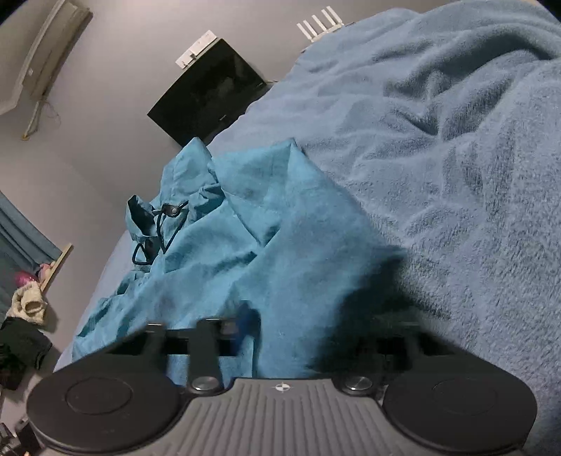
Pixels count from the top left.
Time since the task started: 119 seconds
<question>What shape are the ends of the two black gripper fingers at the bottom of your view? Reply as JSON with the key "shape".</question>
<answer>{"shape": "round"}</answer>
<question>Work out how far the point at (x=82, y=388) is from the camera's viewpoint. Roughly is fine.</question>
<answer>About 4 cm from the camera.</answer>
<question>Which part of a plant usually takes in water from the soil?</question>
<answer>The roots usually take in water from the soil.</answer>
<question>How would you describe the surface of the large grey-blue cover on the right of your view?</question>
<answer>Soft and wrinkled</answer>
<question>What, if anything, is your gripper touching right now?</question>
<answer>My gripper is touching a piece of teal-blue fabric.</answer>
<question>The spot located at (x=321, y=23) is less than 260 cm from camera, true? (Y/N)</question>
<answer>Y</answer>
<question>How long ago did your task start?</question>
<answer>The task started 119 seconds ago.</answer>
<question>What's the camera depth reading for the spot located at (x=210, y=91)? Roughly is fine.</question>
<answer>Approximately 148 cm.</answer>
